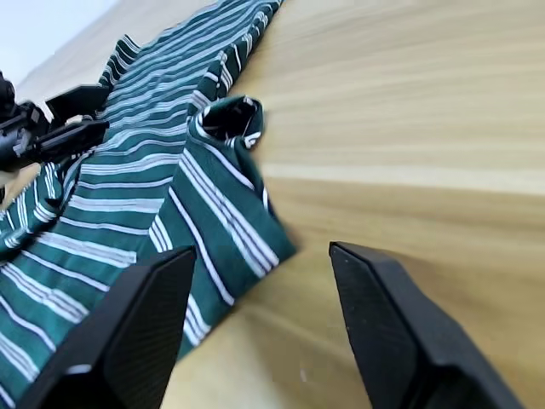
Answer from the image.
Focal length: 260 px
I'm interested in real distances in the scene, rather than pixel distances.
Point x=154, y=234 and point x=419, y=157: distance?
148 mm
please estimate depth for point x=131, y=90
295 mm
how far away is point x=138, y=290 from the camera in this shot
65 mm
